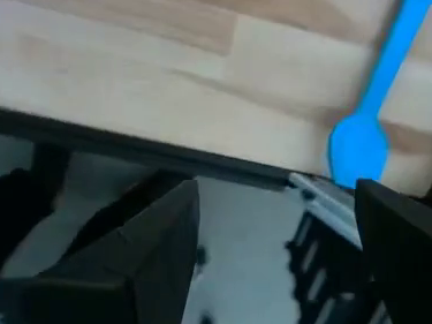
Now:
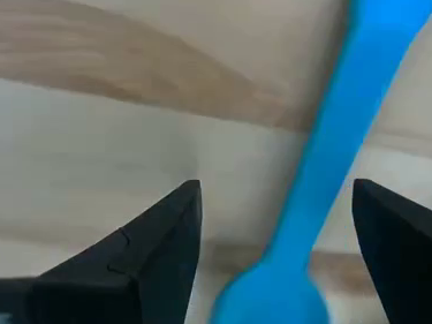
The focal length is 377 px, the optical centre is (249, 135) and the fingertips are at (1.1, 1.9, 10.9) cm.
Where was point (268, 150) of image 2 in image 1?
[359, 58]
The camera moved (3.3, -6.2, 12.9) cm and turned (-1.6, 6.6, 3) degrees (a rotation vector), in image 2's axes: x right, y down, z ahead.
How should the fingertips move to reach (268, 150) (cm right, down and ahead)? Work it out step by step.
Same point in image 1: (359, 58)
Lens distortion: small
With the camera's turn undone = (359, 58) rotated by (1.6, -6.6, -3) degrees = (309, 45)
Disparity in y = 45 - 150 = -105 px
Pixels from centre = 45 - 135 = -90 px
Depth = (focal length · move down - pixels from centre · move ahead) / disparity = (377 · (-6.2) - (-90) · 12.9) / (-105) = (-2337.4 - (-1161)) / (-105) = -1176.4 / (-105) = 11.2 cm
Right of the camera = (x - centre x) · depth / focal length = (268 - 249) · 11.2 / 377 = 0.6 cm
Down from the camera = (y - centre y) · depth / focal length = (150 - 135) · 11.2 / 377 = 0.4 cm
From the fingertips = (right, down, depth) - fingertips = (0.6, 0.4, 11.2) - (1.1, 1.9, 10.9) = (-0.5, -1.5, 0.3) cm
Would closing now pinch that exact spot? maybe
